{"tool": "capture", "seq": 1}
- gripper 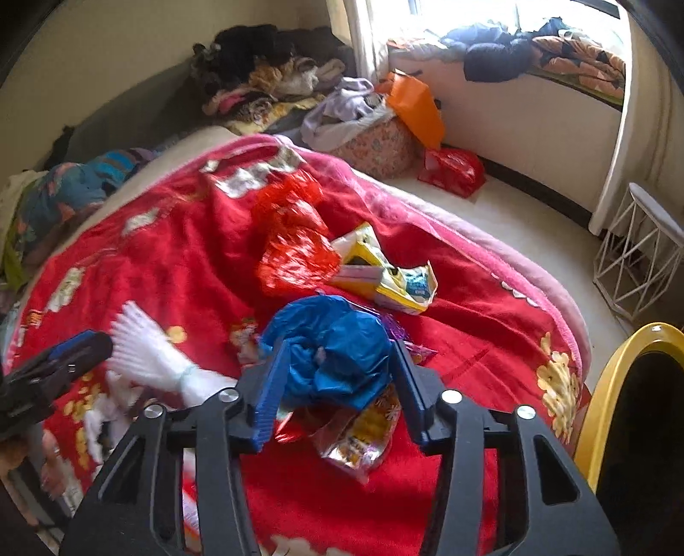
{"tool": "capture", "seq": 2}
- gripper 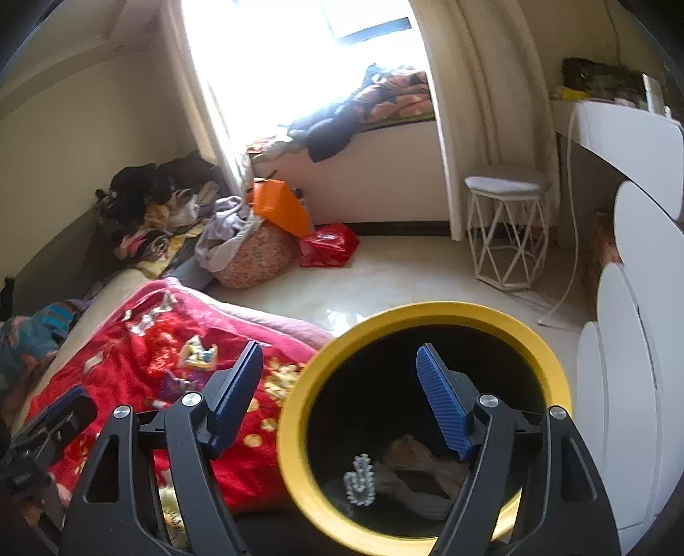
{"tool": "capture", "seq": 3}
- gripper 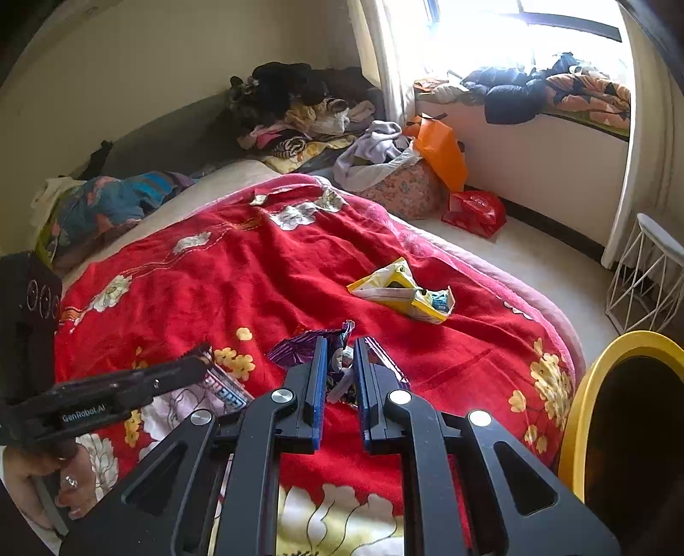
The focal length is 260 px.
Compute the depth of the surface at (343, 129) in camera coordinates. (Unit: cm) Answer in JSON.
{"value_cm": 146.6}

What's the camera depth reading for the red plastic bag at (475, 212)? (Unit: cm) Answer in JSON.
{"value_cm": 119.4}

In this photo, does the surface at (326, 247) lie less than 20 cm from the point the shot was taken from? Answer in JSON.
{"value": false}

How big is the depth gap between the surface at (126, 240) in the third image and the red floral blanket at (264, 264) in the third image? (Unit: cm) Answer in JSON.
{"value_cm": 53.9}

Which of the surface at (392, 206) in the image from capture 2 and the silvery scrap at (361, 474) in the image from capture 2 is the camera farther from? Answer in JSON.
{"value": "surface at (392, 206) in the image from capture 2"}

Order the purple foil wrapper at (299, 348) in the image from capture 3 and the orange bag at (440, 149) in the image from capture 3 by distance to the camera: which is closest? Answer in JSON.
{"value": "purple foil wrapper"}

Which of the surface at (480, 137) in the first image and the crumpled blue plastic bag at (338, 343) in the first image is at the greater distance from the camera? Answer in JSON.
{"value": "surface at (480, 137) in the first image"}

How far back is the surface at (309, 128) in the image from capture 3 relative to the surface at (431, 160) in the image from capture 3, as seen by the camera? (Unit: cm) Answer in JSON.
{"value_cm": 24.5}

